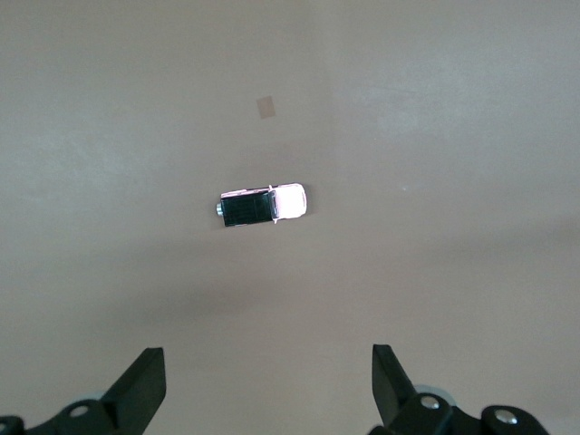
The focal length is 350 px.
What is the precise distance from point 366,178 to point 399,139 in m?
0.08

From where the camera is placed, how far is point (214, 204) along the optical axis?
55.2 centimetres

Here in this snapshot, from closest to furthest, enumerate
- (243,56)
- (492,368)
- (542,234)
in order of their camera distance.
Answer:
1. (243,56)
2. (542,234)
3. (492,368)

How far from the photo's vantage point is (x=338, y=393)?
0.60m

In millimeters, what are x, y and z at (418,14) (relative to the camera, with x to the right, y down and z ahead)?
(181, -300, 503)

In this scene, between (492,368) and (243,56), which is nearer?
(243,56)

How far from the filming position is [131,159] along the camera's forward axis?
0.54 meters

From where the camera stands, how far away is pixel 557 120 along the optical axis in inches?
20.59

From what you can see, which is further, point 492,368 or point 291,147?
point 492,368

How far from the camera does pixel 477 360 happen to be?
23.04 inches

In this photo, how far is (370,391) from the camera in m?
0.60

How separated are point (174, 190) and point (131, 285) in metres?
0.17

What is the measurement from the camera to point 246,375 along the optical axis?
59.6 cm

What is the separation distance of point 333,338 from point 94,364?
0.41m

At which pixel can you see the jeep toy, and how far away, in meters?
[263, 205], 0.518 meters

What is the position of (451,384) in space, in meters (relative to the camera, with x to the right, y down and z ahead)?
(0.271, 0.278, 0.593)

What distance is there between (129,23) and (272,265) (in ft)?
1.38

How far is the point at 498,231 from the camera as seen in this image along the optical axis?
1.806ft
